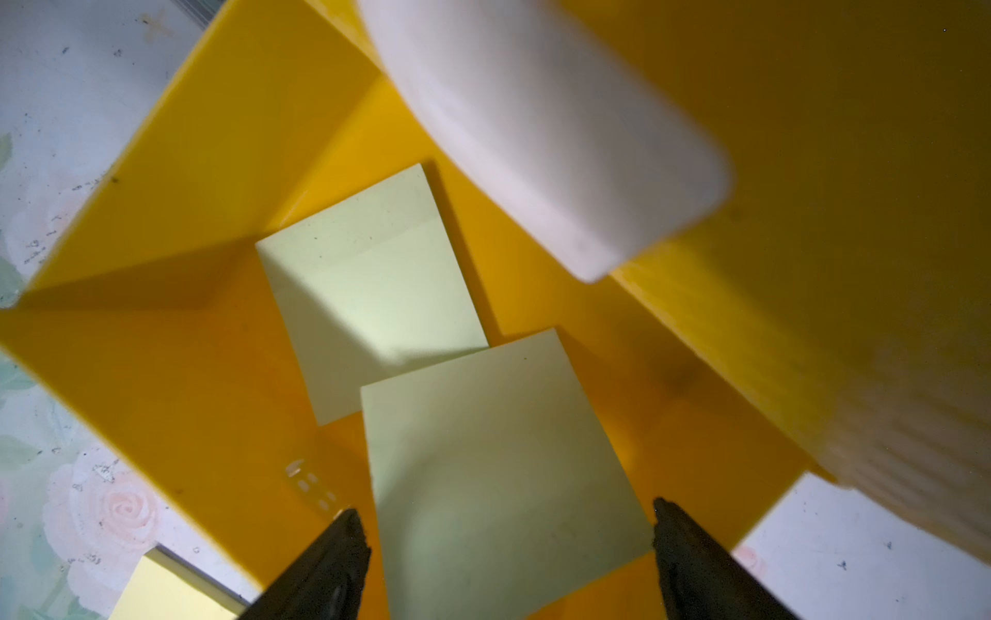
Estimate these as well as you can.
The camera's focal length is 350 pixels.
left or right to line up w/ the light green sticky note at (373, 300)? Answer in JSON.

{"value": "left"}

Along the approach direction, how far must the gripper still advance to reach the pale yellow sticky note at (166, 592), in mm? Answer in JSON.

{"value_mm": 67}

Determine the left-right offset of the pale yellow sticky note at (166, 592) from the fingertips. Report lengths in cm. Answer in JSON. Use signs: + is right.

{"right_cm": -22.6}

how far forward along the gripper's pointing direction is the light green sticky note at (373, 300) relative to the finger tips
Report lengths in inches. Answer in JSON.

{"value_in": 3.3}

